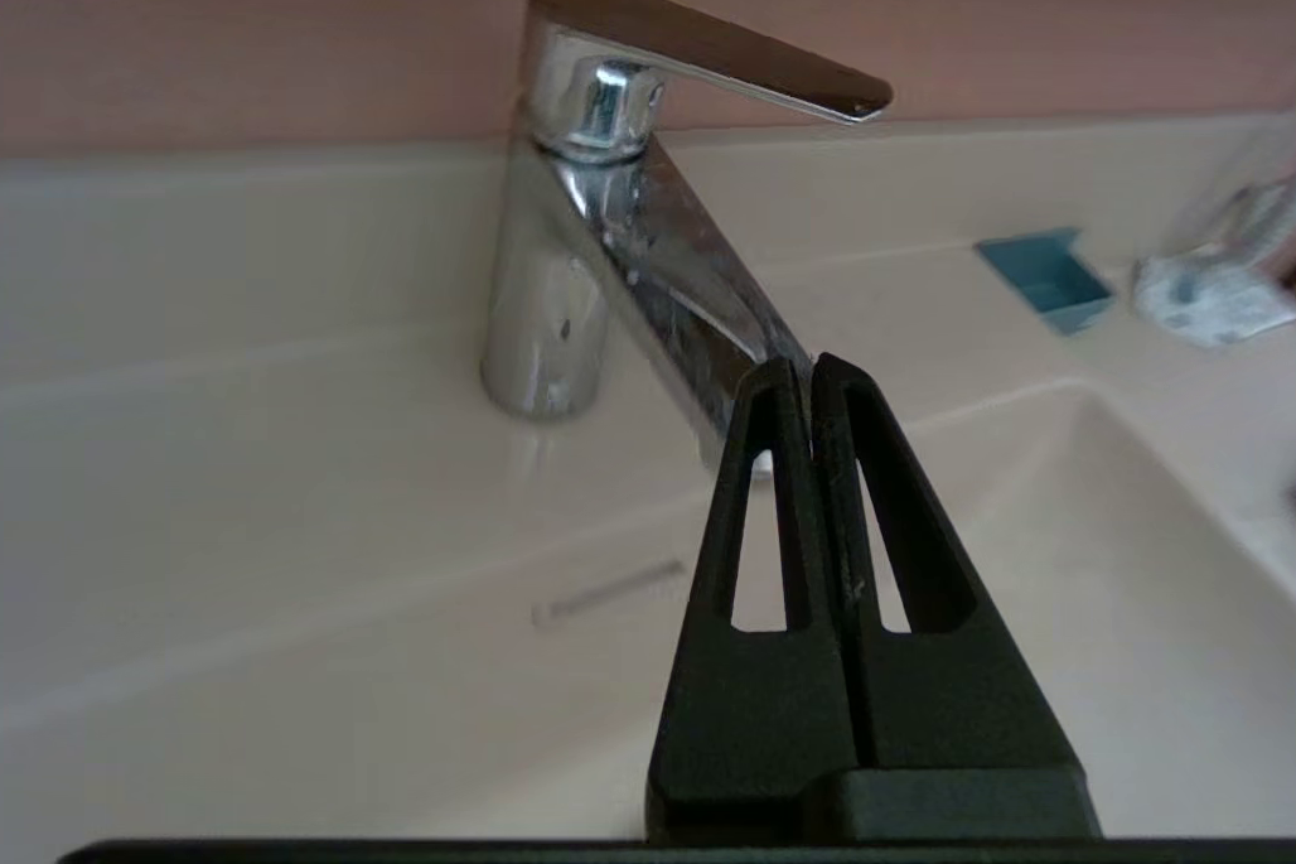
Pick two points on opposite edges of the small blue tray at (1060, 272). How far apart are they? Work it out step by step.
Physical span ≈ 7.3 cm
Edge pixels: (1024, 236), (1100, 313)
Span in pixels = √((1100 − 1024)² + (313 − 236)²) = 108 px
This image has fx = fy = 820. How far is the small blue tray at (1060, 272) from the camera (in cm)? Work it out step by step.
Depth = focal length × physical span ÷ span in pixels = 820 × 7.3 ÷ 108 = 55.4 cm
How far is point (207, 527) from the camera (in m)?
0.28
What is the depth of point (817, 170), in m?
0.42
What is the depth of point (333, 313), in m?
0.34
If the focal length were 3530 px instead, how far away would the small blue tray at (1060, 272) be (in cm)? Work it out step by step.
Depth = focal length × physical span ÷ span in pixels = 3530 × 7.3 ÷ 108 = 238.6 cm
